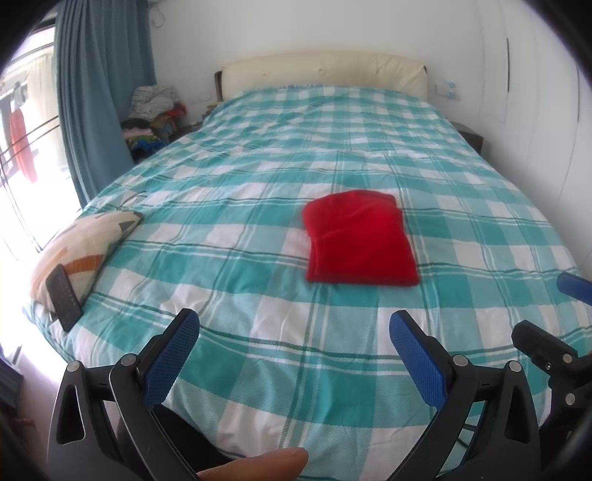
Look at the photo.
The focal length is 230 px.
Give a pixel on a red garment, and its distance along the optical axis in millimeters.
(x=361, y=239), 375 mm
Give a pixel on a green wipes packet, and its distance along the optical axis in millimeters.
Green wipes packet not found.
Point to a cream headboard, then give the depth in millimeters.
(x=322, y=72), 1290 mm
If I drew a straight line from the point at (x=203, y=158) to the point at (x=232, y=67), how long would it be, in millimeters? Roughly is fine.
1253
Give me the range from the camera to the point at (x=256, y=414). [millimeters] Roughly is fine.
205
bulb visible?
No.
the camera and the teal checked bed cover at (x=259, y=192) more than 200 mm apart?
Yes.
